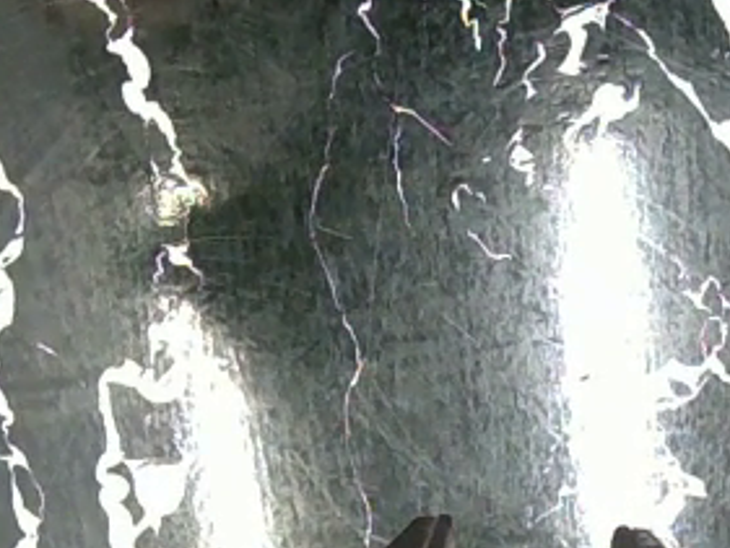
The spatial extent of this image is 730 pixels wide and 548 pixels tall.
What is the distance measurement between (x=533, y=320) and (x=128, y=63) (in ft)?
0.38

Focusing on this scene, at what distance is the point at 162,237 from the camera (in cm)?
26.0

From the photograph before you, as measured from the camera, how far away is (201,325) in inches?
10.38

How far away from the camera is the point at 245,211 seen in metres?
0.26

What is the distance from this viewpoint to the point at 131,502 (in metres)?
0.27

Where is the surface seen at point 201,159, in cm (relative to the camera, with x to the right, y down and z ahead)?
(-3.8, -2.6, 25.8)

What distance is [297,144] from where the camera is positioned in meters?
0.26

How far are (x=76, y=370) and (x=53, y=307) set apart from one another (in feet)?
0.05

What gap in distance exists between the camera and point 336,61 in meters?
0.26

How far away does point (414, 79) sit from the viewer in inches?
10.17

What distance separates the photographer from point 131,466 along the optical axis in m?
0.27

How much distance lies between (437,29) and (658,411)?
11.7cm

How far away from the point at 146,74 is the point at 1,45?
3.1 centimetres

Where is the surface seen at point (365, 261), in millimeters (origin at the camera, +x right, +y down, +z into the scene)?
(1, -3, 264)

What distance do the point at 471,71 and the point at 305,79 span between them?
4.0cm

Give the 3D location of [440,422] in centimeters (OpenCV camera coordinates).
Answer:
(2.0, 4.0, 27.1)

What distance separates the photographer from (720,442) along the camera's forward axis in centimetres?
27.6
